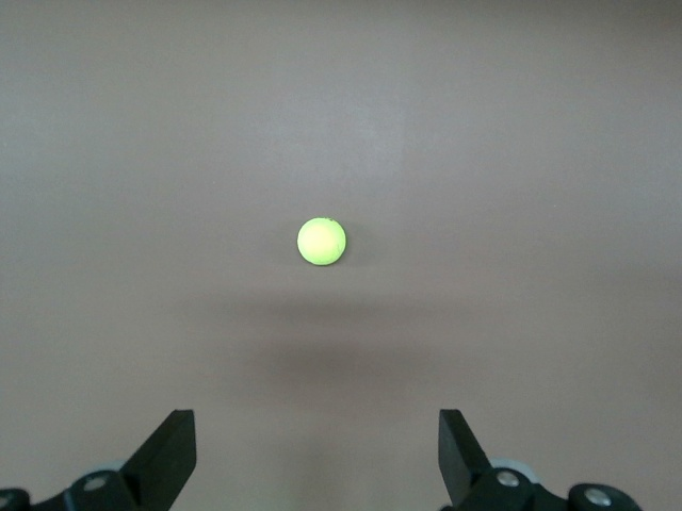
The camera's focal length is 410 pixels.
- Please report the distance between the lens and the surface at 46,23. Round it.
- about 52 cm
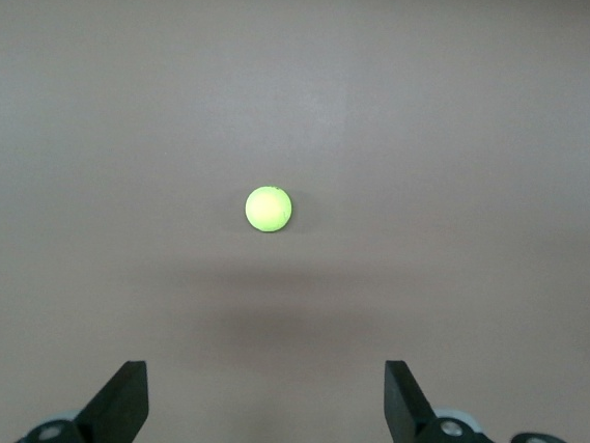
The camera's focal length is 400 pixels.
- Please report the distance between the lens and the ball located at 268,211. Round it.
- about 55 cm
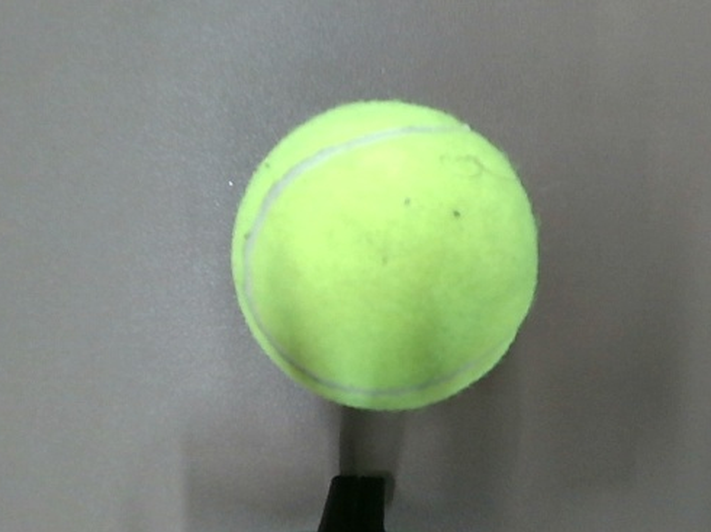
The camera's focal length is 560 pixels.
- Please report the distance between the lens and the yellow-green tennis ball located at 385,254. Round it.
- about 11 cm
